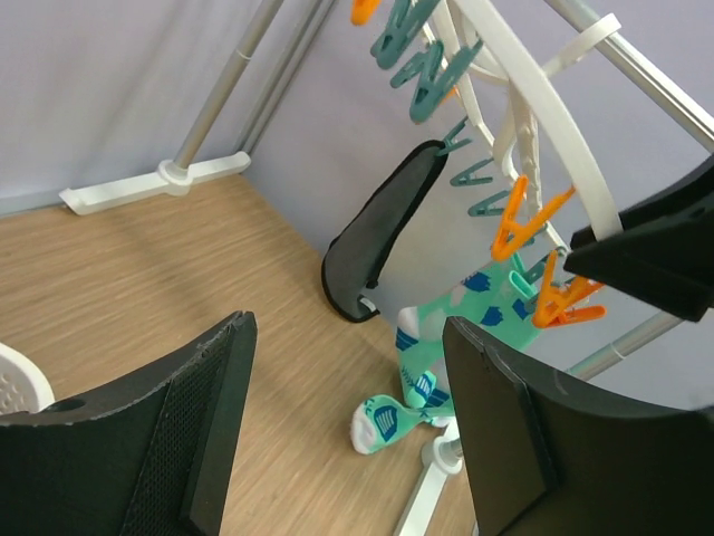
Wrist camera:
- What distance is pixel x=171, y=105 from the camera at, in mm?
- 634mm
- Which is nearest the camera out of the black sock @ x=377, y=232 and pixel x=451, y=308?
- Pixel x=451, y=308
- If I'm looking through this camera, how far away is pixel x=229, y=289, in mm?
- 640mm
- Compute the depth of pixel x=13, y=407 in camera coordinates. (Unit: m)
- 0.352m
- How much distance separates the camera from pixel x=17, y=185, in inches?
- 21.0in
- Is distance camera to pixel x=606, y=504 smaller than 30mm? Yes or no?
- No
